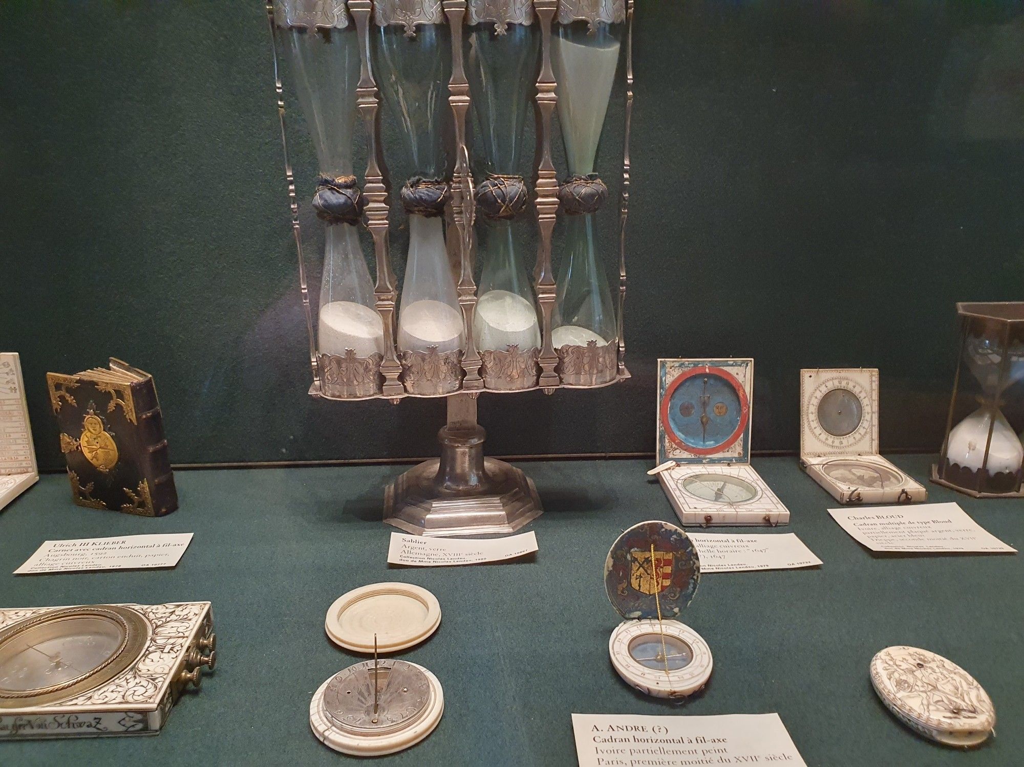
The leather book with gilt ornament at [113, 439] or the ivory pocket sundial disc at [653, 612], which one's closer? Answer: The ivory pocket sundial disc
Pixel [249, 638] or the museum label card at [916, 530], which one's closer? Answer: Pixel [249, 638]
Pixel [46, 433] or pixel [642, 548], which one's closer? Answer: Pixel [642, 548]
I'd like the distance from the camera to pixel [713, 78]. Answer: 561 mm
Roughly how far is the ivory pocket sundial disc at [653, 612] from the museum label card at [916, 530] in the actual scene? Answer: 177 mm
What distance separates pixel [713, 78] from the leather book with gilt ornament at [113, 439]? Answer: 387 mm
Determine the distance from pixel [642, 548] to pixel [46, 433]. Answer: 389 mm
